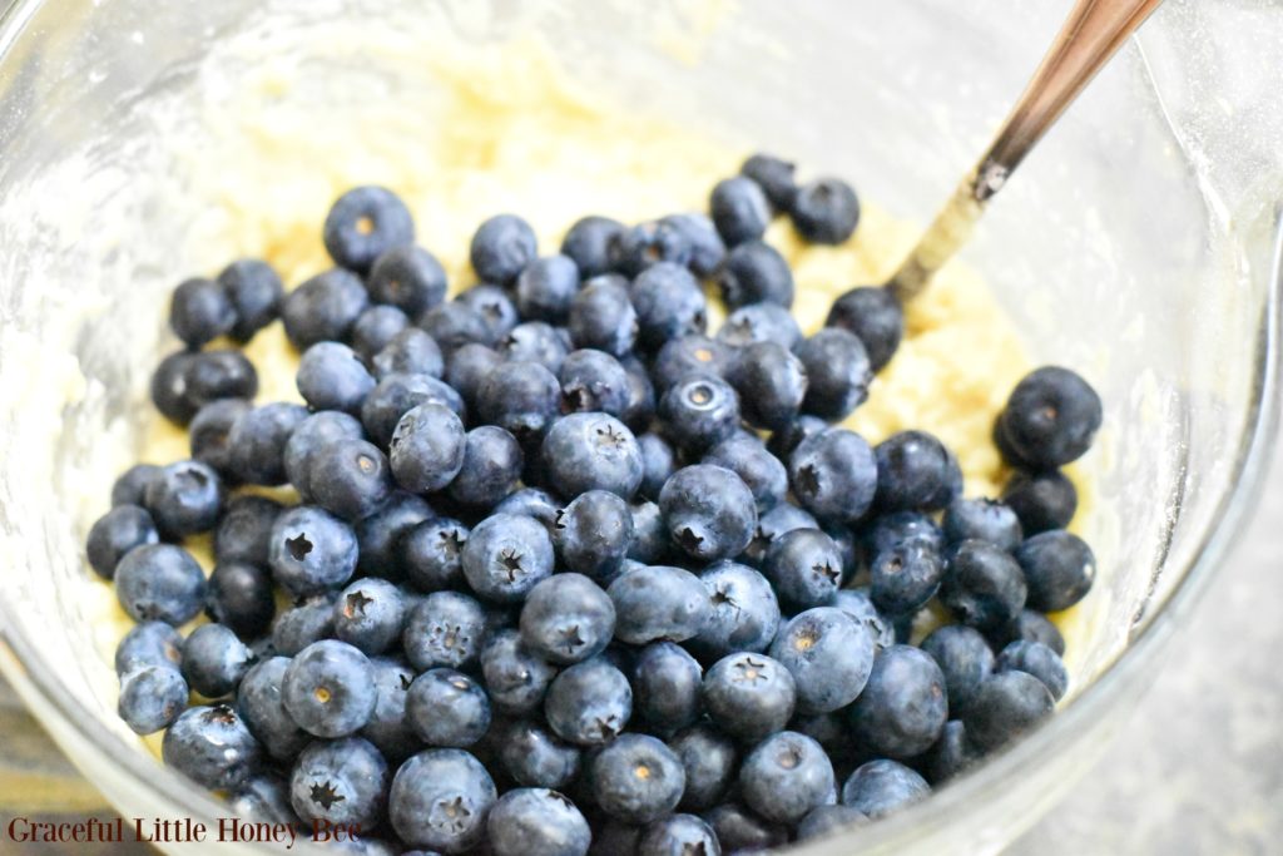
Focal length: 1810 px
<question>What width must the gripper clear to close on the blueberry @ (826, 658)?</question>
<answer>1.5 centimetres.</answer>
